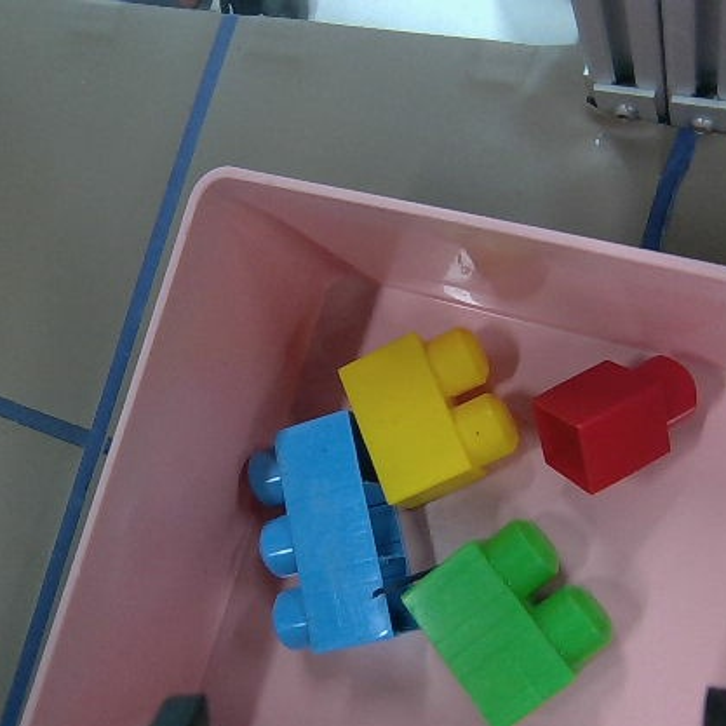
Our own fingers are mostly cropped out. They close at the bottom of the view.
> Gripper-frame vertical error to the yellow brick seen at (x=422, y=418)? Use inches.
In gripper coordinates, the vertical correction needed to align with the yellow brick seen at (x=422, y=418) is 1.5 in up.
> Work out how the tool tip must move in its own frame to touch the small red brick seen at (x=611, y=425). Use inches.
Using the gripper's own axes, the move from the fingertips to the small red brick seen at (x=611, y=425) is 2.6 in to the right, 1.6 in up and 5.3 in forward.
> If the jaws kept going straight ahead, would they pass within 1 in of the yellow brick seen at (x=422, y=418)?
Nope
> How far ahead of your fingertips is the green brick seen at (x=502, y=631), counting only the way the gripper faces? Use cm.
Looks like 14.0 cm.
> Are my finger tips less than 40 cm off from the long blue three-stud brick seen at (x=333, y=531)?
Yep
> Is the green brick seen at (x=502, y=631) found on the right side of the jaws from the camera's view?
Yep
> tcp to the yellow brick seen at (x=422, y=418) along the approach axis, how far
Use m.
The yellow brick seen at (x=422, y=418) is 0.172 m ahead.
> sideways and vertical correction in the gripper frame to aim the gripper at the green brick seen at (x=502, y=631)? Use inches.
The in-plane displacement from the gripper axis to the green brick seen at (x=502, y=631) amounts to 1.1 in to the right and 1.5 in down.
